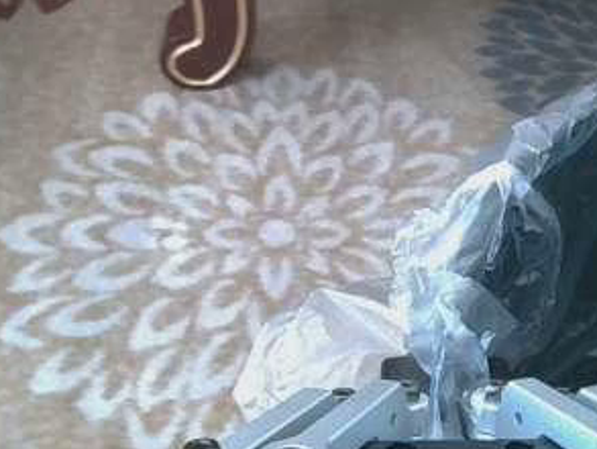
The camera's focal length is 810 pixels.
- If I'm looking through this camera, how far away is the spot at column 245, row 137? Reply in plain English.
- The spot at column 245, row 137 sits about 79.7 centimeters away.
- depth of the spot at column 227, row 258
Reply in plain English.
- That's 70.7 centimeters.
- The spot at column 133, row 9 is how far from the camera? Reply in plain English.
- It's roughly 91.6 centimeters from the lens.
